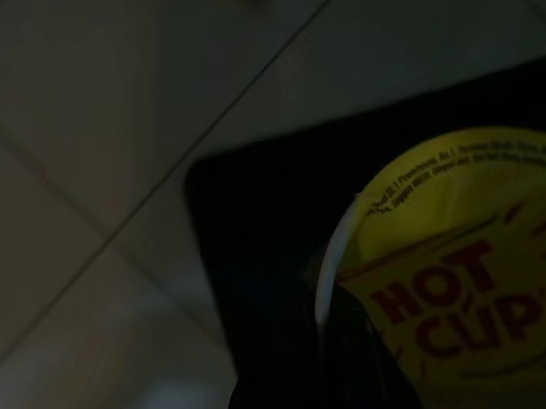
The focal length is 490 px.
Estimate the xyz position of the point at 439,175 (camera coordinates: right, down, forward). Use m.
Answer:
(0.042, -0.007, 0.125)

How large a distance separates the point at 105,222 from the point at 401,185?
56.5 centimetres

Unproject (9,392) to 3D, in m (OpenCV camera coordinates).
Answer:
(-0.338, 0.242, 0.617)

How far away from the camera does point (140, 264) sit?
630 millimetres

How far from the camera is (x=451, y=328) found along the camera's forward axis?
13.9 centimetres

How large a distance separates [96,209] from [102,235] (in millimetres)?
35

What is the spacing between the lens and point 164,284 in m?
0.63

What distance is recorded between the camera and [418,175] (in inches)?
4.93

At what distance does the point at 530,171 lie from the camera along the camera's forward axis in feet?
0.41

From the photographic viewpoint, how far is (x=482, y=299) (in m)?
0.14

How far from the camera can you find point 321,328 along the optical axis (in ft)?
0.28

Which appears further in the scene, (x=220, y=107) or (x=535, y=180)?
(x=220, y=107)

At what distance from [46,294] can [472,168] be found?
0.62 meters

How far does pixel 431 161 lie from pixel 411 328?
46 millimetres

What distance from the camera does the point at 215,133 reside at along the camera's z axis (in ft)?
2.10

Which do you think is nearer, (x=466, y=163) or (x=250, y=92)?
(x=466, y=163)

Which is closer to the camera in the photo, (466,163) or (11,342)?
(466,163)
